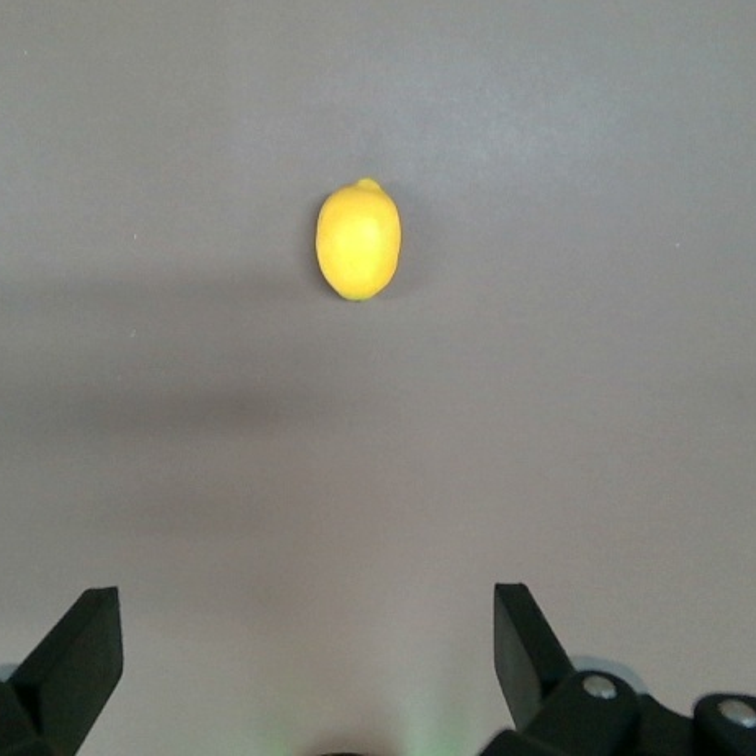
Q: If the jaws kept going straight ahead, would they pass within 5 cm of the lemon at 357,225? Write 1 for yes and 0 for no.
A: 0
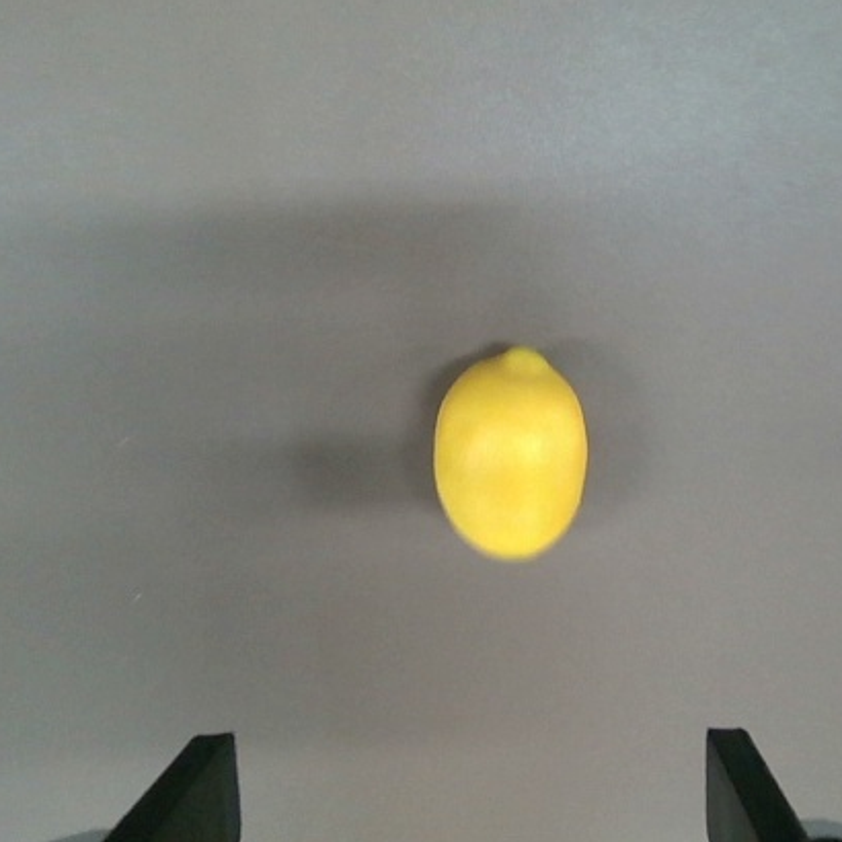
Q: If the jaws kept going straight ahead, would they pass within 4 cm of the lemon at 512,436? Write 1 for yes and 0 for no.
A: 0
